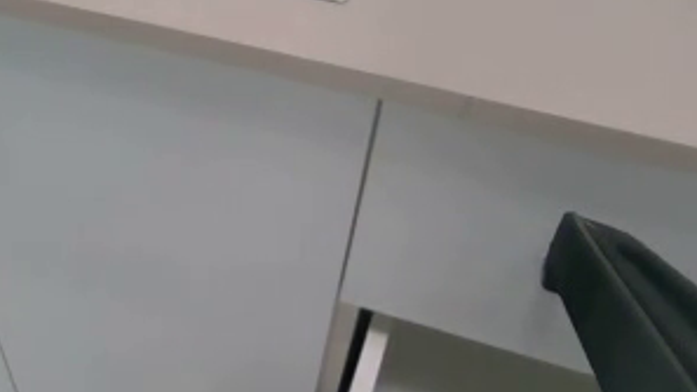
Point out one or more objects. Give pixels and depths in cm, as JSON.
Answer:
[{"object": "cabinet fronts", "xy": [149, 249], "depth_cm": 64.1}]

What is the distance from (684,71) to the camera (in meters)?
0.523

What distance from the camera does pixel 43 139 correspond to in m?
0.576

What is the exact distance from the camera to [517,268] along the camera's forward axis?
567mm

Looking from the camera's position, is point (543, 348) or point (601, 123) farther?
point (543, 348)

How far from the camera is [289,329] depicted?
676 mm

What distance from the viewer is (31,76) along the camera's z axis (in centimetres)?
53.4

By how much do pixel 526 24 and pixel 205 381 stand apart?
0.461 m

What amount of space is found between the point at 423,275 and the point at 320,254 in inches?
3.15

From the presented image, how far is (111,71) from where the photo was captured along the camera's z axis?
20.31 inches

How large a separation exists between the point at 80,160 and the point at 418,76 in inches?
10.95

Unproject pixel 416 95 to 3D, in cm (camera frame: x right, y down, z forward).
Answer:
(3.6, -5.9, 47.1)

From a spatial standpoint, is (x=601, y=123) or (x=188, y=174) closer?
(x=601, y=123)

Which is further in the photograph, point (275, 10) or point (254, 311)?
point (254, 311)

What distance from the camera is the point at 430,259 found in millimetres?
580

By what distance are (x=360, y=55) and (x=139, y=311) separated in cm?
36.5

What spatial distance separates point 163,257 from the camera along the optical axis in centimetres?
64.4

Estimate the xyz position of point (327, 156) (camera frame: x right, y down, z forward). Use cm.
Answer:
(-1.8, -2.7, 53.0)
